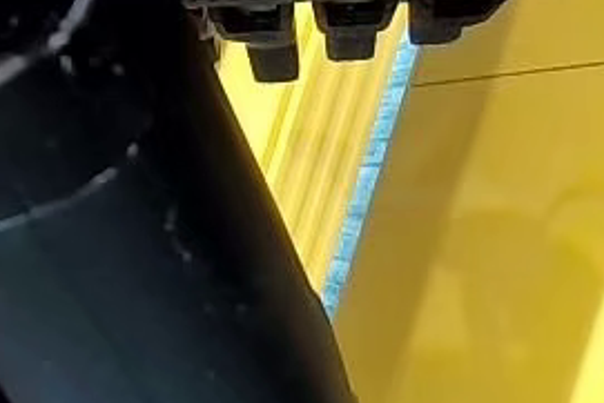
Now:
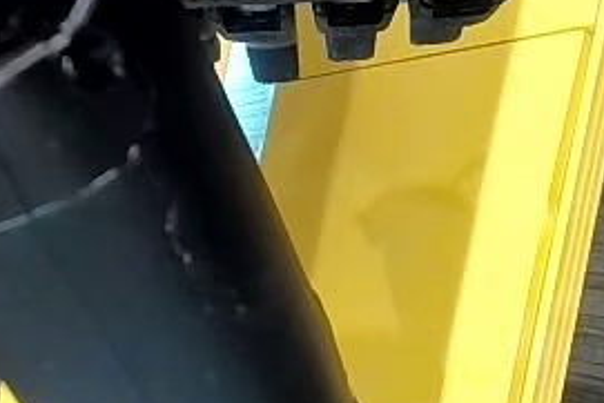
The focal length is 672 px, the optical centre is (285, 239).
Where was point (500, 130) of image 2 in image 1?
out of view
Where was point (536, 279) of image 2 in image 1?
out of view
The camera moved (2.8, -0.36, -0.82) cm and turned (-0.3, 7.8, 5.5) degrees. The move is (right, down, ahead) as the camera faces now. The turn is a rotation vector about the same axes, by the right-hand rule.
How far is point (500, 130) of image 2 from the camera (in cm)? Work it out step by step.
Same point in image 1: out of view, so can't triangulate
Depth ≈ 57.9 cm
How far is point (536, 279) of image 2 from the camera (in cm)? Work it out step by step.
Same point in image 1: out of view, so can't triangulate
Depth ≈ 52.3 cm
